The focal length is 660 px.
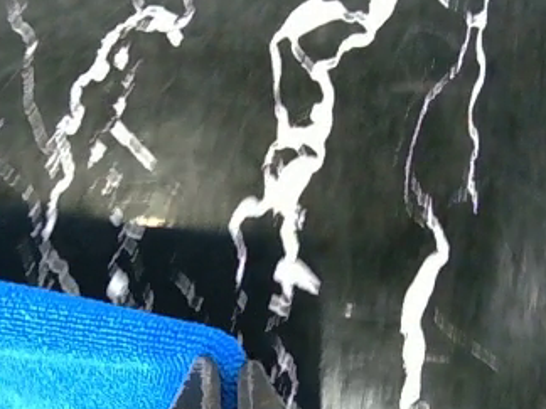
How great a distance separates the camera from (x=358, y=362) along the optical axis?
0.195 metres

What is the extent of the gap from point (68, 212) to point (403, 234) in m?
0.103

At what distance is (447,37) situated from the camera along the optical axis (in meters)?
0.181

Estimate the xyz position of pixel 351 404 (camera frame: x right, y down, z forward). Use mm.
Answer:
(24, 61, 197)

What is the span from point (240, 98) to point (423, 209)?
61 mm

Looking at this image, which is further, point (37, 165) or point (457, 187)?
point (37, 165)

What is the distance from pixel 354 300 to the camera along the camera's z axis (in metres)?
0.193

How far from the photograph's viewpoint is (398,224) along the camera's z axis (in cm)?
18.9

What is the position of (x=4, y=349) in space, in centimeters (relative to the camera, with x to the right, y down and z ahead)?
(-8.1, 4.3, 19.0)

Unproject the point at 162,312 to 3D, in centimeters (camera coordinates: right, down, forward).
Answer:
(-3.5, 3.4, 20.6)

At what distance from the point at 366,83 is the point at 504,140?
0.040 meters

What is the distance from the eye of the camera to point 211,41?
0.634ft

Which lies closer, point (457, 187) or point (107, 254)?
point (457, 187)

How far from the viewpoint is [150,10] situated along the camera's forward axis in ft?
0.642

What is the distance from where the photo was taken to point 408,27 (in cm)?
18.3

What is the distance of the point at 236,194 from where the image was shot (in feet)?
0.645

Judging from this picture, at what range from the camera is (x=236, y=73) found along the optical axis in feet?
0.633

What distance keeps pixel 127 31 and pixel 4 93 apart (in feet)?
0.148

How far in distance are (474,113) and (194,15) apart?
3.22 inches

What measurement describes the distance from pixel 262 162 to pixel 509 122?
67mm
